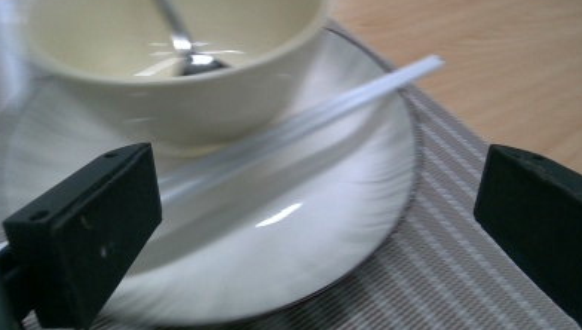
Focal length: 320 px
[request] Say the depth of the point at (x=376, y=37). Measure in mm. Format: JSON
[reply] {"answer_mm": 249}
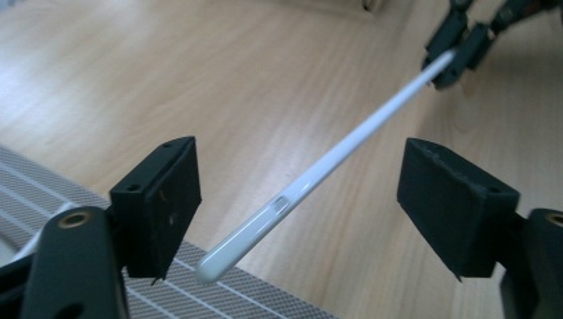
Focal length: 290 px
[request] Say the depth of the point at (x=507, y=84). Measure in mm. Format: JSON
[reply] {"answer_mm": 249}
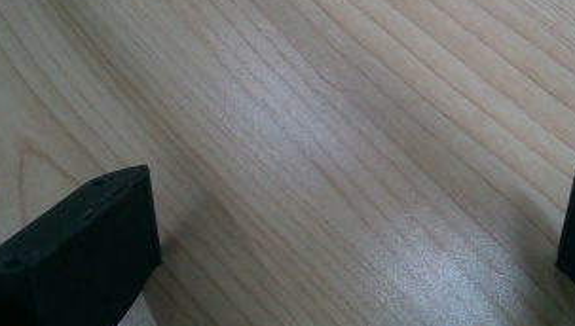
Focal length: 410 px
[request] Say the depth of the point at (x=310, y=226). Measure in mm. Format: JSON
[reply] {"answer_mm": 99}
